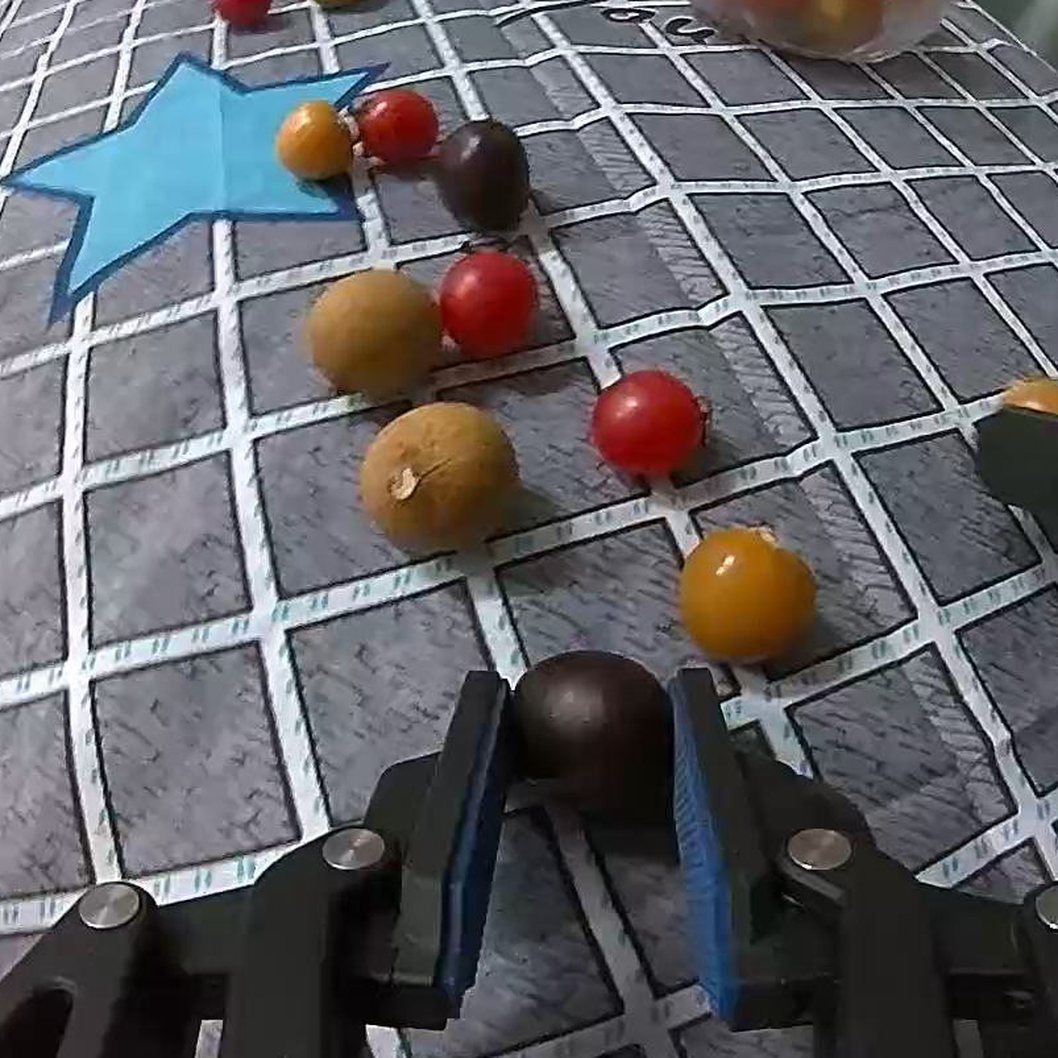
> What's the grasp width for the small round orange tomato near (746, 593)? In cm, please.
2.3 cm or so.
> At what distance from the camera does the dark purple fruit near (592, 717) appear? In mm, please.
Around 107 mm.
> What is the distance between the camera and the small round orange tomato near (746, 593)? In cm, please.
The camera is 12.8 cm from the small round orange tomato near (746, 593).
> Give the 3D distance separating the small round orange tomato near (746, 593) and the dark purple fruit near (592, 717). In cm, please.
About 3.6 cm, straight-line.
